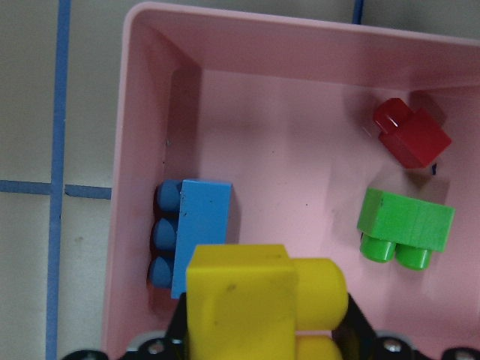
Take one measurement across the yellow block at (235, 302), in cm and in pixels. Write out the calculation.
True size ≈ 3.6 cm
Edge pixels: (187, 302), (295, 302)
Size in the image = 295 - 187 = 108 px
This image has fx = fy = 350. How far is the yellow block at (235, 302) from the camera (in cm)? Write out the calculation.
Depth = focal length · true size / size in the image = 350 · 3.6 / 108 = 11.7 cm
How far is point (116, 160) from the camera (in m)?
0.198
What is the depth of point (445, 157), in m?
0.311
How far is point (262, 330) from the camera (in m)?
0.116
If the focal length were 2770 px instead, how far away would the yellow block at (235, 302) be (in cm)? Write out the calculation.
Depth = focal length · true size / size in the image = 2770 · 3.6 / 108 = 92.3 cm
